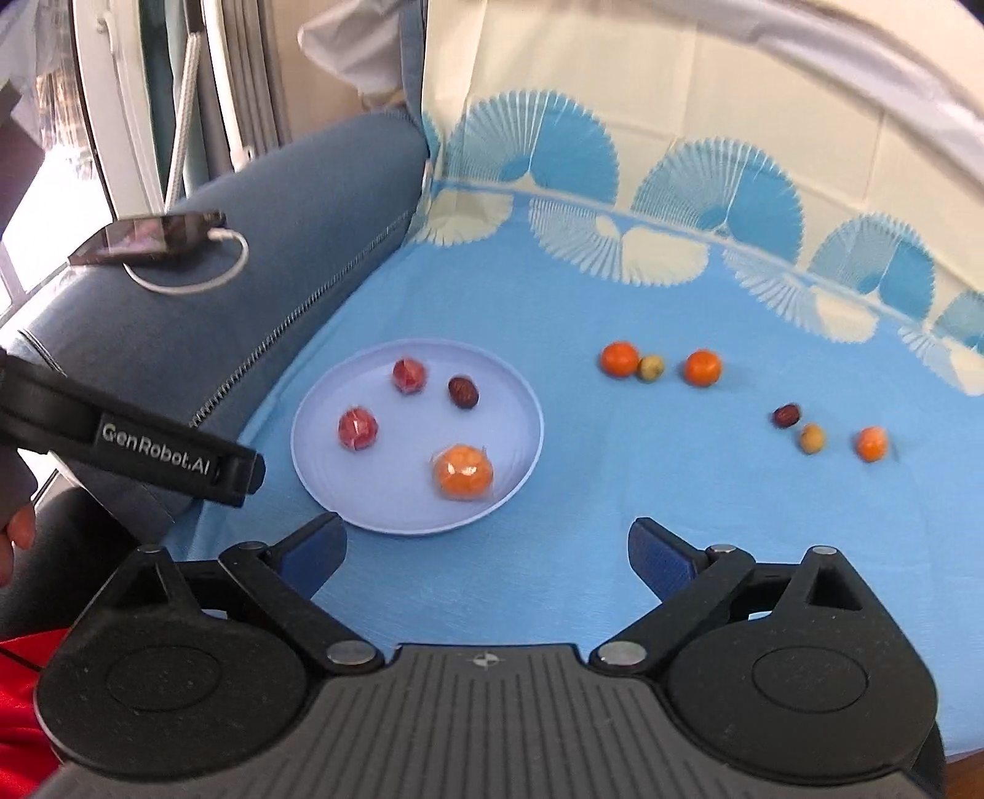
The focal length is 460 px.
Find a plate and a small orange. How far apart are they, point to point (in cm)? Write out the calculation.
Plate: at (319, 468), depth ≈ 34.7 cm
Small orange: at (871, 444), depth ≈ 35.1 cm
Offset in the image plane ≈ 52.6 cm
Depth offset = 35.1 - 34.7 = 0.4 cm
Distance = √(offset in the image plane² + depth offset²) = √(52.6² + 0.4²) = 52.6 cm
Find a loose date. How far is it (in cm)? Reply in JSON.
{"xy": [785, 417], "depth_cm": 38.7}
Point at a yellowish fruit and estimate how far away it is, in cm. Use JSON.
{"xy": [812, 438], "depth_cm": 36.1}
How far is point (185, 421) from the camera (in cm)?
30.9
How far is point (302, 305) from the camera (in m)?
0.44
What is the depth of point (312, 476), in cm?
33.3
